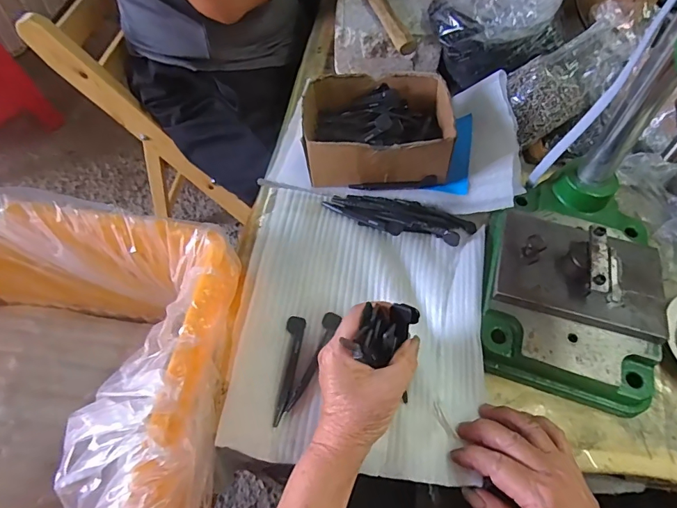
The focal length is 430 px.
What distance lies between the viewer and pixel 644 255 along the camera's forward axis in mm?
399

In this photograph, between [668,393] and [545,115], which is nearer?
[668,393]

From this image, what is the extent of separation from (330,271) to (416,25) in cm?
34.4

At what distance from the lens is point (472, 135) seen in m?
0.516

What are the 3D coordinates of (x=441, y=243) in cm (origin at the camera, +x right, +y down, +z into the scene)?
(11.1, -1.2, 45.8)

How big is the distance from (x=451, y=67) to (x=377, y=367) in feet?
1.416

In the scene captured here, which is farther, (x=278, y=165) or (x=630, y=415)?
(x=278, y=165)

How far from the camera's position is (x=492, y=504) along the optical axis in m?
0.313

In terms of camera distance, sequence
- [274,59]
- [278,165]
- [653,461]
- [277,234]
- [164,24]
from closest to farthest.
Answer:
[653,461] → [277,234] → [278,165] → [164,24] → [274,59]

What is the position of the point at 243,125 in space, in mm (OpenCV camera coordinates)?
(-145, -200, 690)

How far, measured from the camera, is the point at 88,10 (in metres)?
0.707

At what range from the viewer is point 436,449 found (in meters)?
0.347

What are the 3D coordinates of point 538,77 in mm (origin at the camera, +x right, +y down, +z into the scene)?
(232, -204, 486)

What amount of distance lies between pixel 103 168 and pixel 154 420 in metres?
1.037

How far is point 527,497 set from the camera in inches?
11.53

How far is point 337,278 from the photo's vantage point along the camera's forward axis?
439mm

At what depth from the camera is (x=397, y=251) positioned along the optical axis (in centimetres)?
45.5

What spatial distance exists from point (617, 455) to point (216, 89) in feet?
2.271

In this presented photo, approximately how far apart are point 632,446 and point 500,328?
143mm

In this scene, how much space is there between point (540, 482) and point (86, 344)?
1.733 feet

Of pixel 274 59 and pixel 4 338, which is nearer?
pixel 4 338

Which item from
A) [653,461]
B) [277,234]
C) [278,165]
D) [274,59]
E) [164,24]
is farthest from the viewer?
[274,59]

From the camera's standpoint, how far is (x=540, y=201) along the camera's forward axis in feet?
1.511
